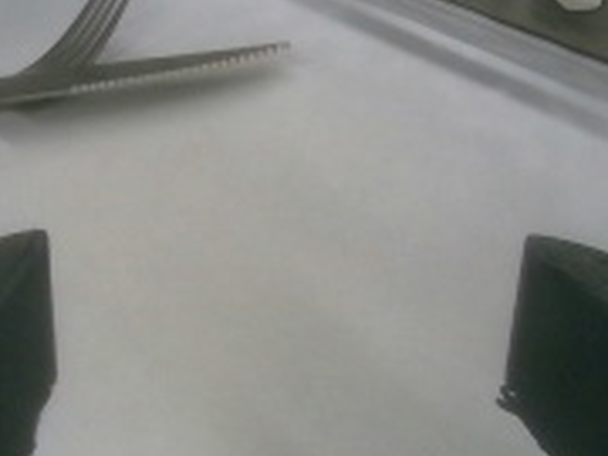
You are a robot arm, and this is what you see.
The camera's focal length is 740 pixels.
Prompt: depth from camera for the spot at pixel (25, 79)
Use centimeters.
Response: Its depth is about 24.6 cm.

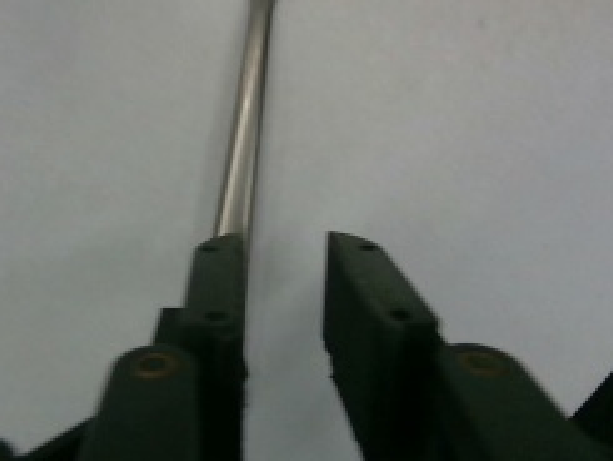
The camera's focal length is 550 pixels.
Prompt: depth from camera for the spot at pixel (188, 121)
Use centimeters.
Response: Its depth is about 12.9 cm.

